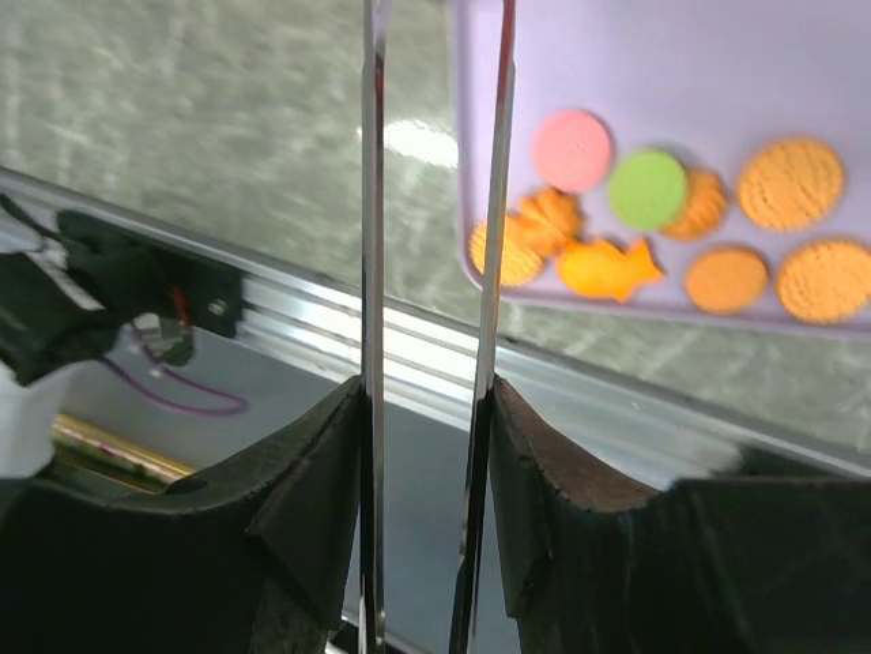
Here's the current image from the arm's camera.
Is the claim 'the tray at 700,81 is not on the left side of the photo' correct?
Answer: yes
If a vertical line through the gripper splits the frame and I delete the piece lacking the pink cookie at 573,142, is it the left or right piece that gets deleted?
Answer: left
